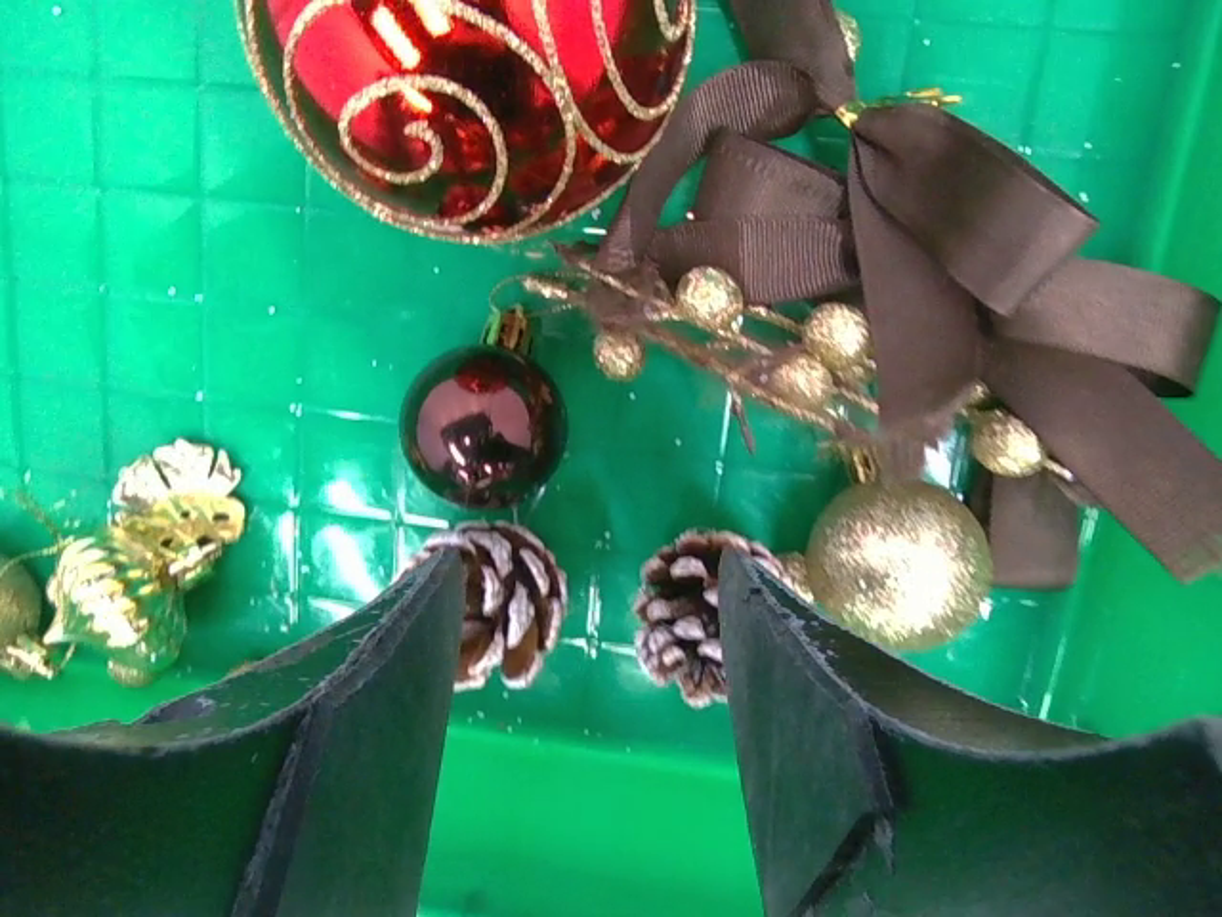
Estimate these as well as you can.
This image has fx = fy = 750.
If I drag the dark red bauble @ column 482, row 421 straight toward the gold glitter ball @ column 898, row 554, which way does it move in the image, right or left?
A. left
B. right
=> B
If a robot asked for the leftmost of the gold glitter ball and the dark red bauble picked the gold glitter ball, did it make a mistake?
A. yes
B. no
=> A
